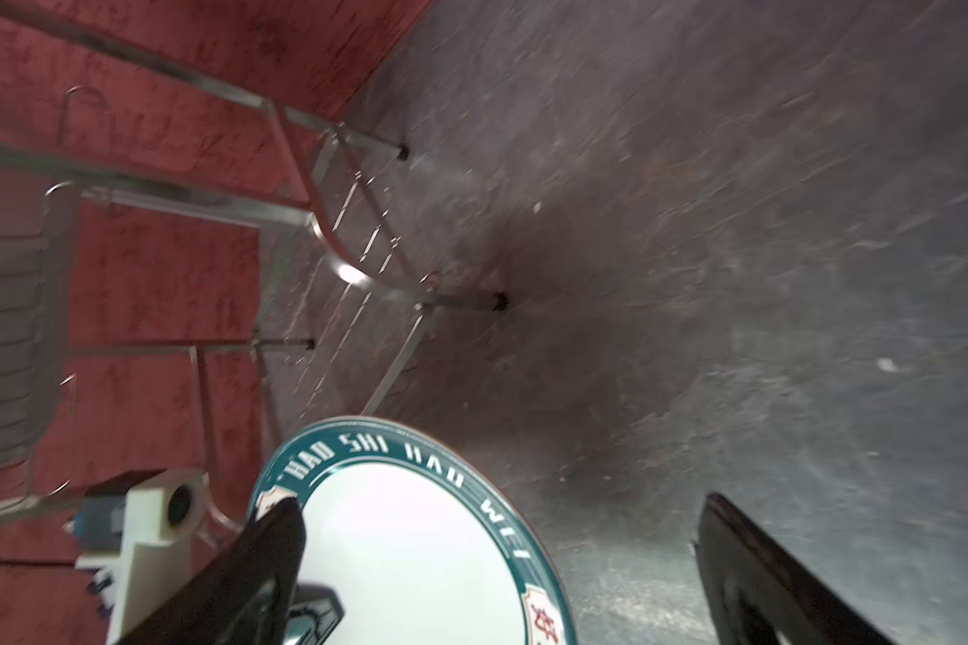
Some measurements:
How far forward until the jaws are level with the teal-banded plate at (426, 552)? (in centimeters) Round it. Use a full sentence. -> The forward distance from the fingertips along the approach axis to the teal-banded plate at (426, 552) is 6 cm.
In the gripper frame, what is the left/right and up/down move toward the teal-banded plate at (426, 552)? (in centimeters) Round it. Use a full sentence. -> Move the gripper 3 cm to the left and 11 cm down.
